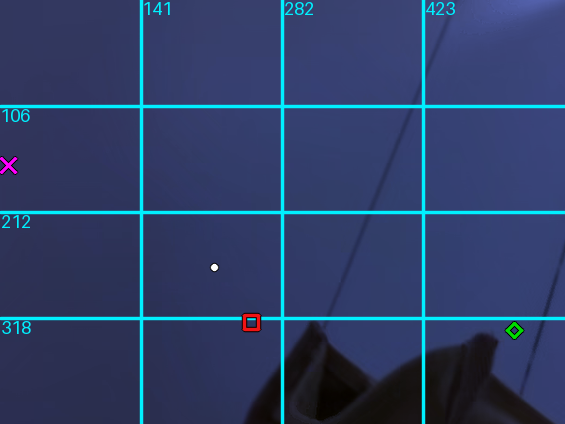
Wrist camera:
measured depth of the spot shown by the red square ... 0.521 m
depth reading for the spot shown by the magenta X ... 0.437 m
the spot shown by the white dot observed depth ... 0.508 m
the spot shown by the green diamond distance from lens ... 0.742 m
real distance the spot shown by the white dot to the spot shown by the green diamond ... 0.441 m
